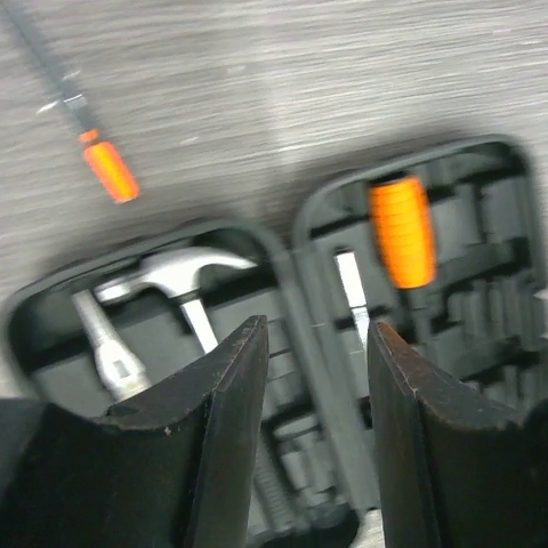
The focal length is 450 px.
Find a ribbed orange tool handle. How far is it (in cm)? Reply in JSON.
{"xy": [399, 202], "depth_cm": 24.0}
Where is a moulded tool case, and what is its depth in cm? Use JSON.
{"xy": [315, 482], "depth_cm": 29.9}
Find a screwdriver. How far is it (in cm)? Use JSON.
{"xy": [102, 156], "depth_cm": 21.7}
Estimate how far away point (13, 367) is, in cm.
21.1
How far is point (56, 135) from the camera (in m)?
0.212
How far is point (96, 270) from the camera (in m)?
0.206
